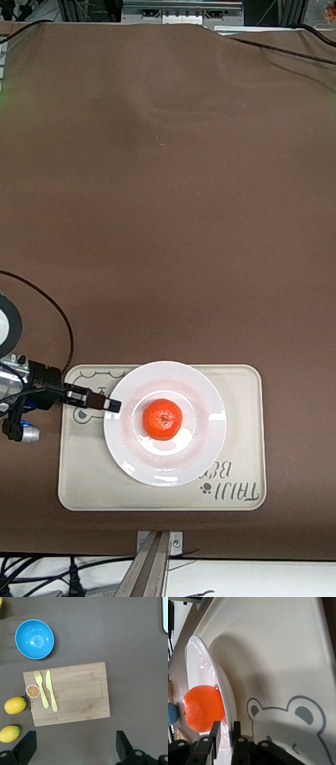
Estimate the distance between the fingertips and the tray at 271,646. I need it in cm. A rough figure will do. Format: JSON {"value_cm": 11}
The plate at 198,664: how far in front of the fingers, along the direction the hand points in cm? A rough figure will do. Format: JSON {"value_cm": 13}
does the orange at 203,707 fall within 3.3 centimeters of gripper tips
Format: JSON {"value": false}
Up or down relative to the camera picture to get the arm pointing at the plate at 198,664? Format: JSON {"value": "up"}
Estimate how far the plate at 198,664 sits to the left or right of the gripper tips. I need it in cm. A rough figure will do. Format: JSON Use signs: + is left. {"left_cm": 6}
